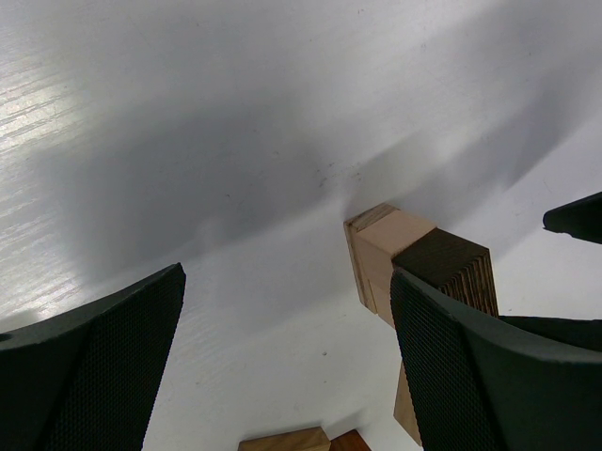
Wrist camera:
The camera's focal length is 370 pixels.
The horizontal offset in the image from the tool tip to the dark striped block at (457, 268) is 70 mm to the right.
